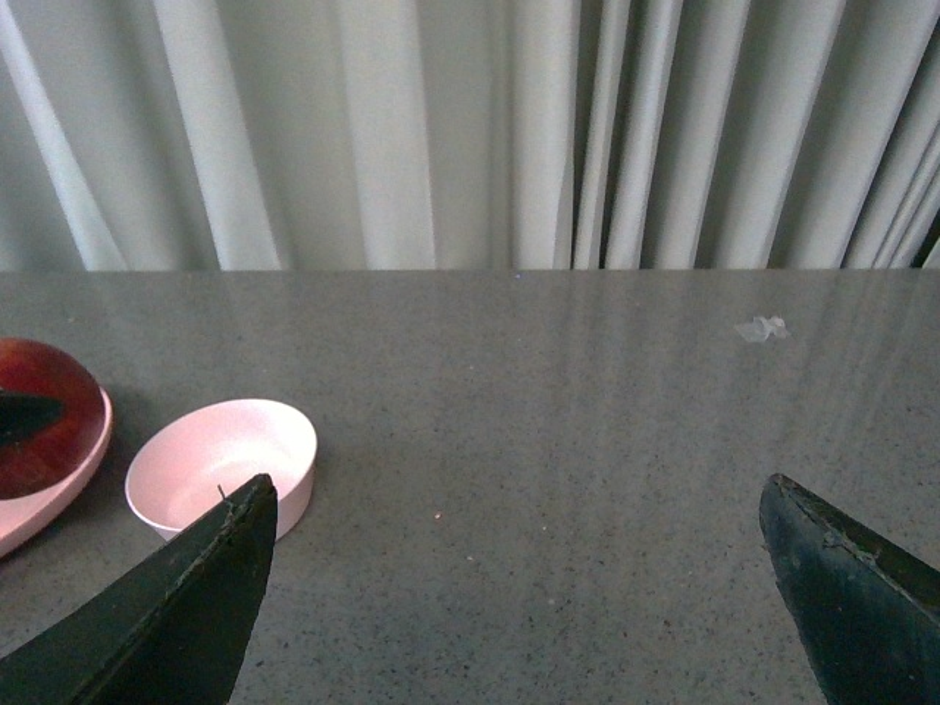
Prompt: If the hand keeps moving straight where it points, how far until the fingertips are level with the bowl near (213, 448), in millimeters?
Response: ~256 mm

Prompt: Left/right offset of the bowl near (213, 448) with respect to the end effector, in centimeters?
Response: left: 19.5 cm

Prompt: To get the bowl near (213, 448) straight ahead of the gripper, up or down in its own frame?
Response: down

